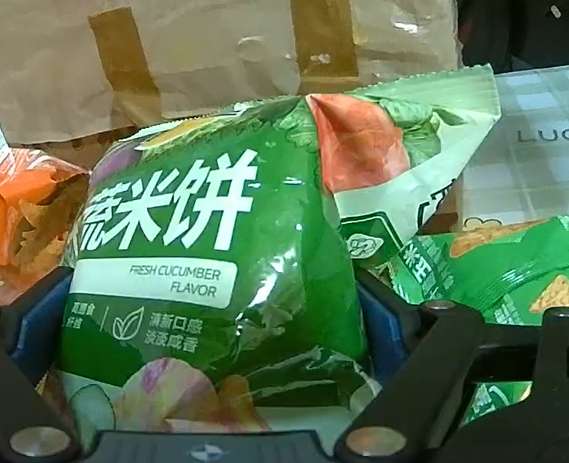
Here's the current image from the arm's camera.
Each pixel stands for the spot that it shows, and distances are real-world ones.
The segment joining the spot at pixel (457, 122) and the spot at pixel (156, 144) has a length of 7 cm.
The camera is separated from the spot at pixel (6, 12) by 29 cm.
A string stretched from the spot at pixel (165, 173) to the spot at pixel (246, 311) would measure 3 cm.
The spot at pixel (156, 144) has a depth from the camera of 12 cm.
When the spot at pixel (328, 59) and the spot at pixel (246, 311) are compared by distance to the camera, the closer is the spot at pixel (246, 311).
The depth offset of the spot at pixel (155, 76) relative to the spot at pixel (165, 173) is 18 cm.
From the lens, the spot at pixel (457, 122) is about 13 cm away.
